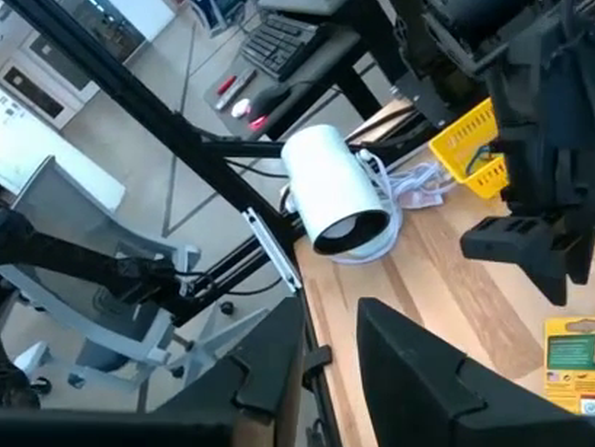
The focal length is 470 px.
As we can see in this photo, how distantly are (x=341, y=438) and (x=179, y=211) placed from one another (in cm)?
299.4

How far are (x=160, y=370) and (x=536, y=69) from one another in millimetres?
2371

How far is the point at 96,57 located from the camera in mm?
604

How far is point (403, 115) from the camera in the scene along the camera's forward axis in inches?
32.68

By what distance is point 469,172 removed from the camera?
639 mm

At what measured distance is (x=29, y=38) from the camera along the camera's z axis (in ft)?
15.947

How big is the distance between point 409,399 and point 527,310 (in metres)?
0.463

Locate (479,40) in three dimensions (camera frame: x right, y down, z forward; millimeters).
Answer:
(126, -127, 331)

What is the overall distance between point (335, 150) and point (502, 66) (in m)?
0.323

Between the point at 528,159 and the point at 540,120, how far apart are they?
0.245 ft

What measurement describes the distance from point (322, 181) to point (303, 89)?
499 mm

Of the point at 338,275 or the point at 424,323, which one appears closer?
the point at 424,323

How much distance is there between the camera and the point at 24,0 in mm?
554

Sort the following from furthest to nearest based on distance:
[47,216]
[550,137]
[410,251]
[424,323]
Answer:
[47,216], [410,251], [424,323], [550,137]

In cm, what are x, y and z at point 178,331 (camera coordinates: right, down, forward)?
(-53.6, 48.4, 209.9)

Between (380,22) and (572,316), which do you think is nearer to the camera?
(572,316)

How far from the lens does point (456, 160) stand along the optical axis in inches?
25.66

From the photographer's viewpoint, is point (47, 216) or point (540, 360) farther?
point (47, 216)

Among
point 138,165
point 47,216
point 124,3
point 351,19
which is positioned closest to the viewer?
point 351,19

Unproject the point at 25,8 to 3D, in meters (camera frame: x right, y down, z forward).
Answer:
(-0.324, -0.257, 0.557)

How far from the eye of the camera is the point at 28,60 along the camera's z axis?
490.4cm

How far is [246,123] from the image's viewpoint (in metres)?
1.115

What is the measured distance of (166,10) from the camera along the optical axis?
5369mm
